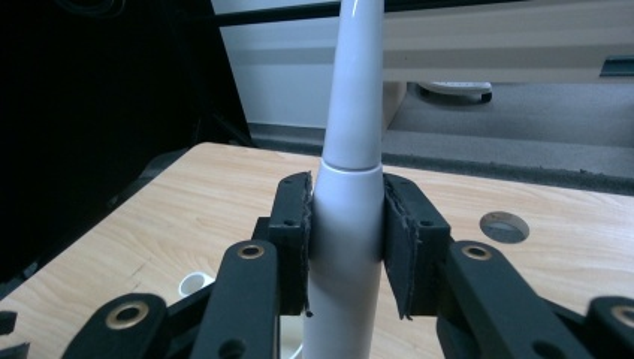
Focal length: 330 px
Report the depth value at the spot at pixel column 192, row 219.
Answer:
46.9 cm
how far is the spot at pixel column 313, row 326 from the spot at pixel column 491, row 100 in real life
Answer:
190.0 cm
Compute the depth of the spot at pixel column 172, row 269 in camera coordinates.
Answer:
39.9 cm
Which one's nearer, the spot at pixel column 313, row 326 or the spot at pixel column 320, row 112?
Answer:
the spot at pixel column 313, row 326
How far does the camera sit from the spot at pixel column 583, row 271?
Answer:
30.7 cm
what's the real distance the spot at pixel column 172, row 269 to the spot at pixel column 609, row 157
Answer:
154.9 cm
